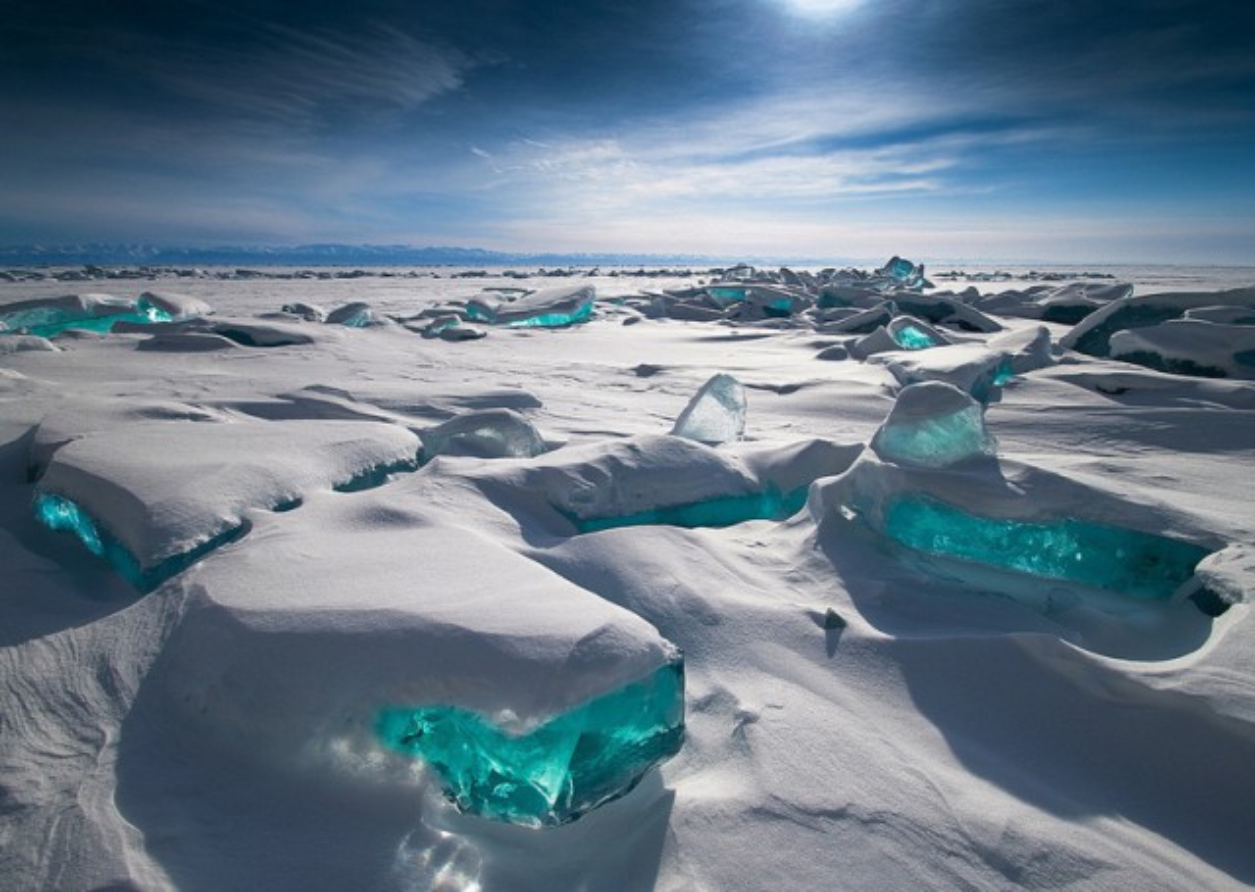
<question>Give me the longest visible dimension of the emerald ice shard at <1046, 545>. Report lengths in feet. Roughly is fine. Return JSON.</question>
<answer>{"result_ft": 3}</answer>
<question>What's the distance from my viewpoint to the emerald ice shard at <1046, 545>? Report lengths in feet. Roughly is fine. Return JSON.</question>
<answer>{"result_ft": 8}</answer>
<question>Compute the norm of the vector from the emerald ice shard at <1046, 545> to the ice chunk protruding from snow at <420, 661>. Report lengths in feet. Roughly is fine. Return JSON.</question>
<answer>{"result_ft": 6}</answer>
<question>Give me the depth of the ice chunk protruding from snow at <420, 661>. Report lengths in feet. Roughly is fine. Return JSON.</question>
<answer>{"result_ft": 5}</answer>
